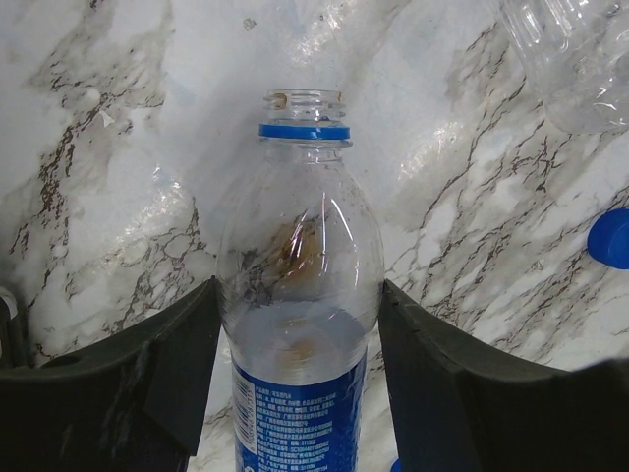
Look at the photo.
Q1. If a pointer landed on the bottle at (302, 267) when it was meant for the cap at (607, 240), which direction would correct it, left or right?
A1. Right

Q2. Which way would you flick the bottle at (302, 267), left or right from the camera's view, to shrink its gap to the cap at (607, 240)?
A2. Right

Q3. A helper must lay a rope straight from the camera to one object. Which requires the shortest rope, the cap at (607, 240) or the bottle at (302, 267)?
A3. The bottle

